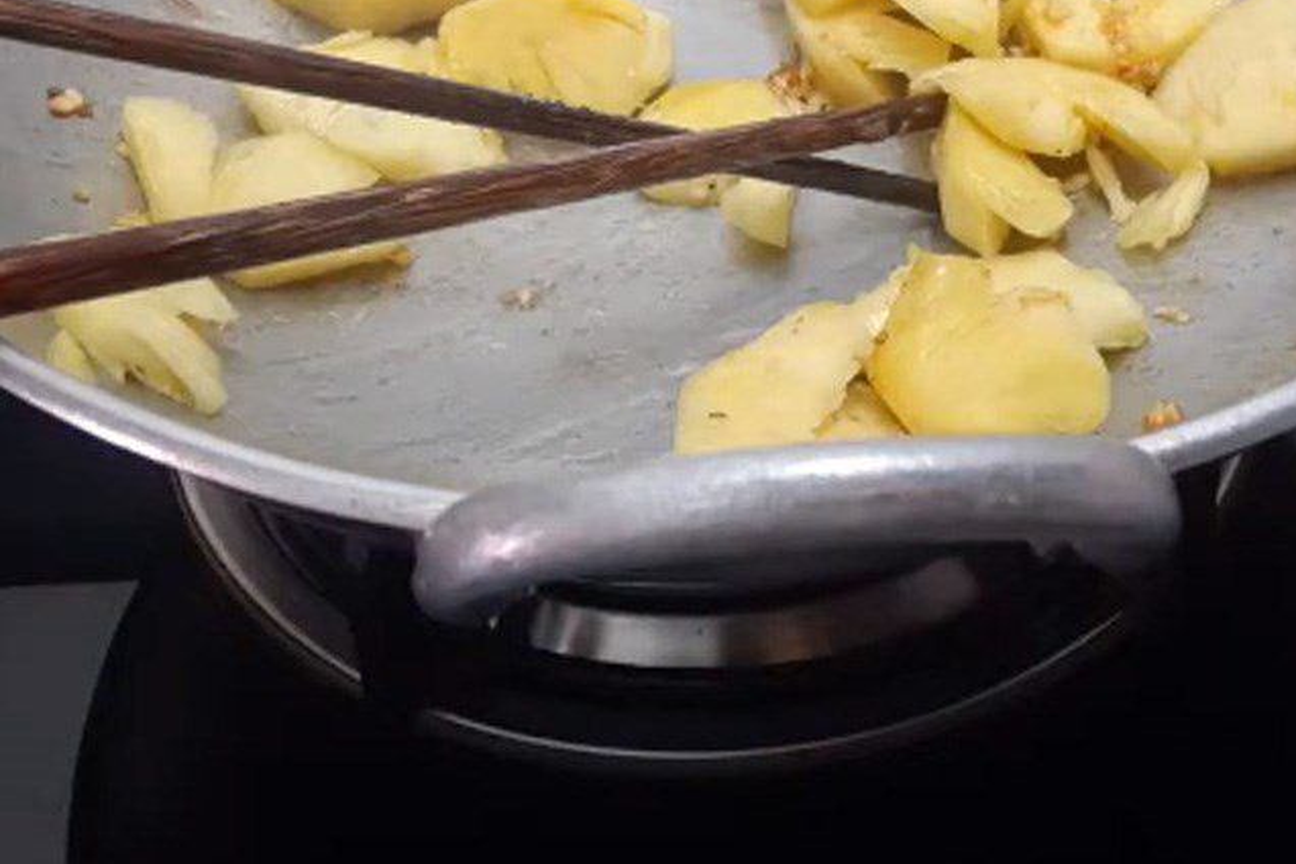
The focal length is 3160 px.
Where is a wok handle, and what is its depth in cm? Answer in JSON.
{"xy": [799, 516], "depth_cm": 44.8}
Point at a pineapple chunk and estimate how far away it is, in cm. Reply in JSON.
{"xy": [1290, 78], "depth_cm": 60.9}
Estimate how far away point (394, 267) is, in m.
0.611
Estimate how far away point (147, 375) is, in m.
0.555
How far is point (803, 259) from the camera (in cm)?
62.5
